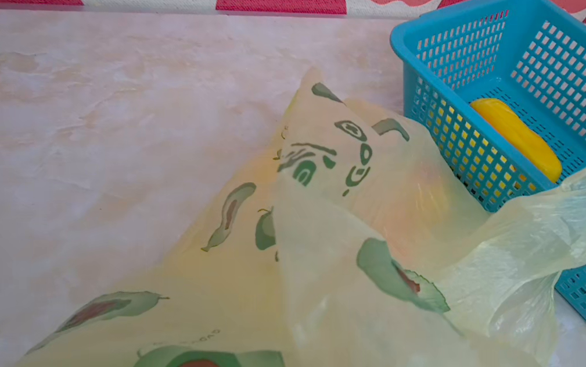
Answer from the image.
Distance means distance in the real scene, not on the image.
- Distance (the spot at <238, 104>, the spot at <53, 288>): 22.1cm
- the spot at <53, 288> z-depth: 32.2cm
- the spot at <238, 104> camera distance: 44.2cm
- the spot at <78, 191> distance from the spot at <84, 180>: 1.1cm
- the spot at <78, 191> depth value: 37.0cm
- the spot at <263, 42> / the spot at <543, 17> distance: 35.0cm
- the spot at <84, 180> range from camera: 37.6cm
